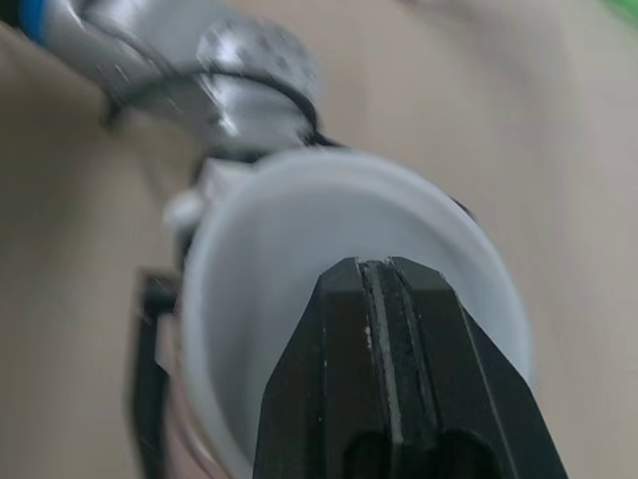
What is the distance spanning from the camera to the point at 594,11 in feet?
1.508

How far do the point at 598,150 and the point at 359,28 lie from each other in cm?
19.4

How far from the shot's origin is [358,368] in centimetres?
6.3

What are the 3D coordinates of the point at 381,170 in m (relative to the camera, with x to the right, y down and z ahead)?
(0.013, -0.015, 0.108)

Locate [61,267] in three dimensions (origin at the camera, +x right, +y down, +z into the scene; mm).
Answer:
(-112, 12, 227)

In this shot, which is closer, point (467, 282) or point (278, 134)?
point (467, 282)

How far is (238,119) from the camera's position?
0.214 meters

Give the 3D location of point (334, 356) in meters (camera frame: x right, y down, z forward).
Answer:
(0.002, 0.014, 0.064)

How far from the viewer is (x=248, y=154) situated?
20.8 centimetres

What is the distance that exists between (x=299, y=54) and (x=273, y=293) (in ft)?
0.547

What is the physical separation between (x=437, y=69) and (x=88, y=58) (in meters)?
0.234

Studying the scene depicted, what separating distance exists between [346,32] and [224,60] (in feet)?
0.530

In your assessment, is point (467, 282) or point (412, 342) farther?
point (467, 282)

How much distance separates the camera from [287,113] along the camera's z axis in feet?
0.733

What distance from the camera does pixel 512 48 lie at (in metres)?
0.395

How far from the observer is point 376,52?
13.76 inches

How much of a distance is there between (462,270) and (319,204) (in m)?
0.031

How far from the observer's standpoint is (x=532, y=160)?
34.0cm

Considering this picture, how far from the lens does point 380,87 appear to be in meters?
0.334

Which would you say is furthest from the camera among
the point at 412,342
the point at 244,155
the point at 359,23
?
the point at 359,23

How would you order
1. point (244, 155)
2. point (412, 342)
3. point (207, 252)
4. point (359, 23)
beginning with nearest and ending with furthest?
point (412, 342) → point (207, 252) → point (244, 155) → point (359, 23)

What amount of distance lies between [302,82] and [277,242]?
0.489 feet

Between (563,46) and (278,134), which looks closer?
(278,134)
